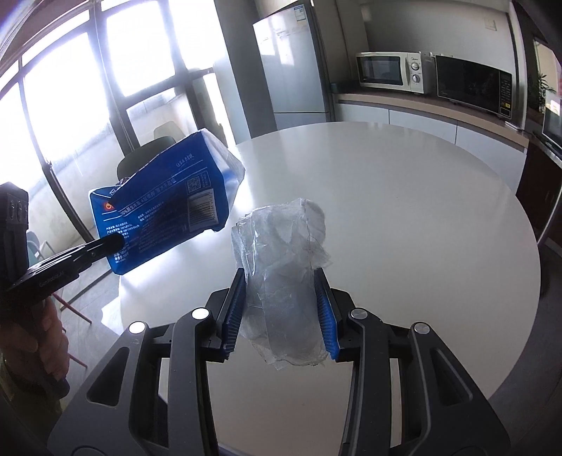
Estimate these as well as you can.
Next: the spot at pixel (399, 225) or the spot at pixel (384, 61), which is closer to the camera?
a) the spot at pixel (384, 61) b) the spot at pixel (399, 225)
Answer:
b) the spot at pixel (399, 225)
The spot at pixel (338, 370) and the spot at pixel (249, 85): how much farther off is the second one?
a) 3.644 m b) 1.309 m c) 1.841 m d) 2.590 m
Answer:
b) 1.309 m
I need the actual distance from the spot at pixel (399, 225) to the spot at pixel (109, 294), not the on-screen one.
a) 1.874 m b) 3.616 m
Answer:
a) 1.874 m
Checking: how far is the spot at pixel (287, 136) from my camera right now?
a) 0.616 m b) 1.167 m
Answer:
a) 0.616 m
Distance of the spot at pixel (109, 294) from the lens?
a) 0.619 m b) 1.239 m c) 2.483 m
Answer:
b) 1.239 m
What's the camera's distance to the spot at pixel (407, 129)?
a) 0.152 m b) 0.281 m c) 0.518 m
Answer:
c) 0.518 m
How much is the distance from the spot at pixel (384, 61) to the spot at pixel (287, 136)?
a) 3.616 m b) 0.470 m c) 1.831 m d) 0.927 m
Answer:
d) 0.927 m
